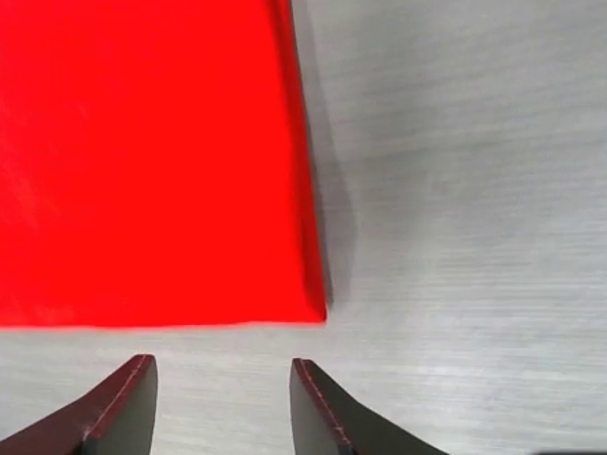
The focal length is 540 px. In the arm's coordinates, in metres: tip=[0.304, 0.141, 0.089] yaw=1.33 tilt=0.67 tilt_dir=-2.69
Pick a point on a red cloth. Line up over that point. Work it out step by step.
Red cloth: pixel (79, 140)
Going straight down, the gripper lands at: (303, 292)
Gap right in the image ≈ -0.096 m
Gap up in the image ≈ 0.052 m
Image right, in the arm's axes = (cos(yaw), sin(yaw)) = (cos(1.33), sin(1.33)) = (0.238, 0.971)
Image up, in the arm's axes = (-sin(yaw), cos(yaw)) = (-0.971, 0.238)
Move = gap right × image right + gap up × image up = -0.096 × (0.238, 0.971) + 0.052 × (-0.971, 0.238) = (-0.073, -0.081) m
Target = tip + move = (0.304, 0.141) + (-0.073, -0.081) = (0.231, 0.060) m
Distance to move = √((-0.073)² + (-0.081)²) = 0.109 m
Lined up before moving (within 0.02 m)? 0.109 ≥ 0.02, so no
